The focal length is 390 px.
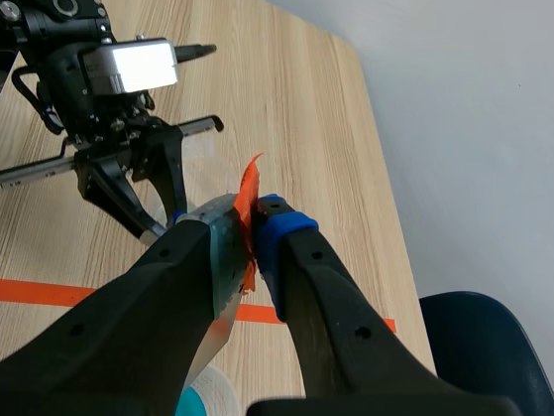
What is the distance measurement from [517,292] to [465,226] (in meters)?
0.257

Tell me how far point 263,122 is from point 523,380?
0.563 m

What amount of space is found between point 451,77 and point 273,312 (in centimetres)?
69.1

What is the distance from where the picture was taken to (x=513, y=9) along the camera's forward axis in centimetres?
72.5

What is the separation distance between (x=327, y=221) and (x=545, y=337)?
96.2 cm

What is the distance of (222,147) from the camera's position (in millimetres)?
571

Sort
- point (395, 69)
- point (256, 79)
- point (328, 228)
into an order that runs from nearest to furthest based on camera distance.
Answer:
point (328, 228) → point (256, 79) → point (395, 69)

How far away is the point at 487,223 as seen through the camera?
3.362 ft

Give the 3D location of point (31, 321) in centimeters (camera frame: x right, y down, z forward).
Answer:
(-22.4, 10.3, 35.8)

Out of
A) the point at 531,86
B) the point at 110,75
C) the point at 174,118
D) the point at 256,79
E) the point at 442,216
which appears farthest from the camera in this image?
the point at 442,216

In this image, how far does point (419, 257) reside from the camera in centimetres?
121.4

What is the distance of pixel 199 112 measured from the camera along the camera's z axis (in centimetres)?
58.3

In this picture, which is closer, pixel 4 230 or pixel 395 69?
pixel 4 230

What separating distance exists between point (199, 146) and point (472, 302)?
0.497 meters

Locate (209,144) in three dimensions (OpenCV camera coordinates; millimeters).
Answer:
(-97, -92, 563)

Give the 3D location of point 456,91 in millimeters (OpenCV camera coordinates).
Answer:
(412, -267, 869)

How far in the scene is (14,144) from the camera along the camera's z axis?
1.400ft

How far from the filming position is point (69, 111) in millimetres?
260

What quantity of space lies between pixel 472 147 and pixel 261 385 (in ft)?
2.557

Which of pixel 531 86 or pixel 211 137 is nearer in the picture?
pixel 211 137

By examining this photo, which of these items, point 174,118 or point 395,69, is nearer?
point 174,118

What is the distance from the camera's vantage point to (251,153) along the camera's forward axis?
59.5cm

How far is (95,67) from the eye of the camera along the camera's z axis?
0.787 feet
